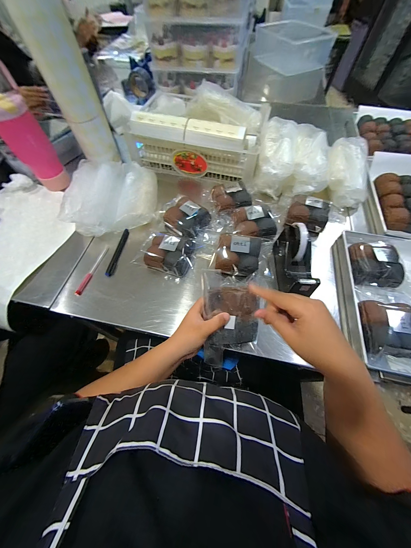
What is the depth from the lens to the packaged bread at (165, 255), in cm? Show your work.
Edges: (141, 251), (192, 265)
Actual size across the line of sight ≈ 12.4 cm
Size in pixels = √((192 - 141)² + (265 - 251)²) = 53 px
Focal length ≈ 200 px
Distance from the camera = focal length · actual size / size in pixels = 200 · 12.4 / 53 = 46.8 cm
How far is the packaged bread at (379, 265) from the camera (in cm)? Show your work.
Edges: (350, 265), (403, 265)
Actual size across the line of sight ≈ 11.9 cm
Size in pixels = 403 - 350 = 53 px
Distance from the camera = focal length · actual size / size in pixels = 200 · 11.9 / 53 = 44.9 cm
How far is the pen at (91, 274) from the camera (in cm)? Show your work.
Edges: (108, 246), (76, 295)
Actual size across the line of sight ≈ 13.8 cm
Size in pixels = √((108 - 76)² + (295 - 246)²) = 59 px
Distance from the camera = focal length · actual size / size in pixels = 200 · 13.8 / 59 = 46.8 cm
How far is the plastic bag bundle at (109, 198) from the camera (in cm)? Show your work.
Edges: (60, 204), (157, 204)
Actual size across the line of sight ≈ 27.1 cm
Size in pixels = 157 - 60 = 97 px
Distance from the camera = focal length · actual size / size in pixels = 200 · 27.1 / 97 = 55.9 cm
